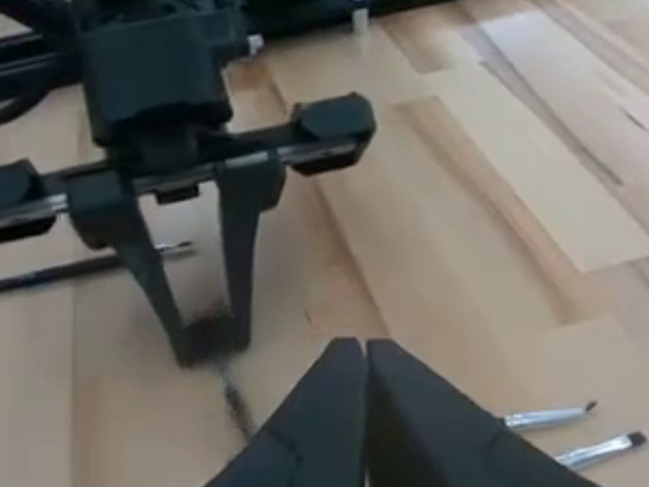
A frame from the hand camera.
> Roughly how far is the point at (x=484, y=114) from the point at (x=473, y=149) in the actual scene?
1.5 inches.
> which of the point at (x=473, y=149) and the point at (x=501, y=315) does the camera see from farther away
The point at (x=473, y=149).
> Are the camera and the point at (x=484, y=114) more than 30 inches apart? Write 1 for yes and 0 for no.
0
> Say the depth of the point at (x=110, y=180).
11.3 inches.
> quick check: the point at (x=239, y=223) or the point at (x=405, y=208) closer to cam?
The point at (x=239, y=223).
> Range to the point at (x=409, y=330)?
12.1 inches.
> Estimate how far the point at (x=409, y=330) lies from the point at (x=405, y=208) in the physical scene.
3.3 inches.
